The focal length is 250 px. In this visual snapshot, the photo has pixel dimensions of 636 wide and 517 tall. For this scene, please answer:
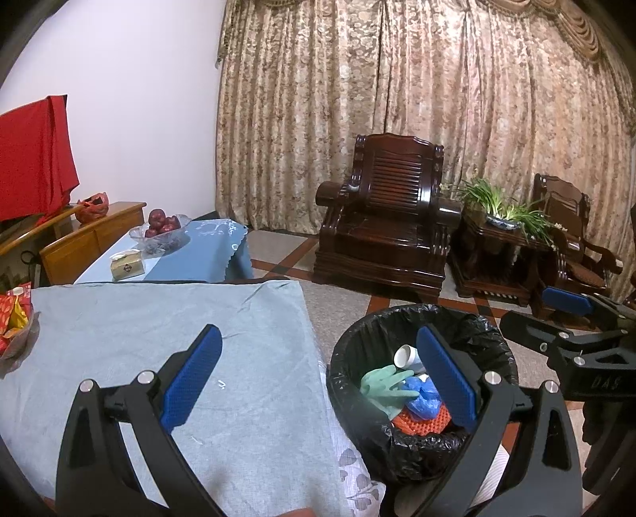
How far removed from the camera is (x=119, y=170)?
127.9cm

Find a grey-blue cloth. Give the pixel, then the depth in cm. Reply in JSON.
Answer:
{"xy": [158, 325], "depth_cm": 43.1}

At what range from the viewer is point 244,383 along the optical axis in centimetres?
34.0

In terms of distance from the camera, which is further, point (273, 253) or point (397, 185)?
point (273, 253)

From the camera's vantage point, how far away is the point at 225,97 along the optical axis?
205.4 centimetres

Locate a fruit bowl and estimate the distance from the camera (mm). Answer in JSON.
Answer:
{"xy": [163, 230], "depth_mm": 750}

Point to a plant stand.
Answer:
(491, 240)

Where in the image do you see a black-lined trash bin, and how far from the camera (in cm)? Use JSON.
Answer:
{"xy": [358, 354], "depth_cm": 42.9}

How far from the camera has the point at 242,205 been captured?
2.461 meters

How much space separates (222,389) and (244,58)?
2810 millimetres

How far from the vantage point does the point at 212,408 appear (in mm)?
289

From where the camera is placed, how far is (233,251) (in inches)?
41.01

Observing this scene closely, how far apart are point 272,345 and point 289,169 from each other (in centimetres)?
205.6

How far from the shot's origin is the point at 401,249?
129.3cm

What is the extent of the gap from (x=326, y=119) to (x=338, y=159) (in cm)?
39.6

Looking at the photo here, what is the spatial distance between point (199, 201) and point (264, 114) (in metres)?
1.102

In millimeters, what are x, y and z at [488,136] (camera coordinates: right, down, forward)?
(1364, -1014, 1431)

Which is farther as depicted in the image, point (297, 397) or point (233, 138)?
point (233, 138)

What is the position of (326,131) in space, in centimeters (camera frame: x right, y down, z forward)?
(6.1, -116.0, 196.3)

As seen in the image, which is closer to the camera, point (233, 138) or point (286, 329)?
point (286, 329)

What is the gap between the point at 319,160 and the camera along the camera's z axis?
2091 mm

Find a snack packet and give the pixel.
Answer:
(12, 313)

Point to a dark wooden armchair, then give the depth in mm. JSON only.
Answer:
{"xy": [389, 230], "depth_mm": 1488}
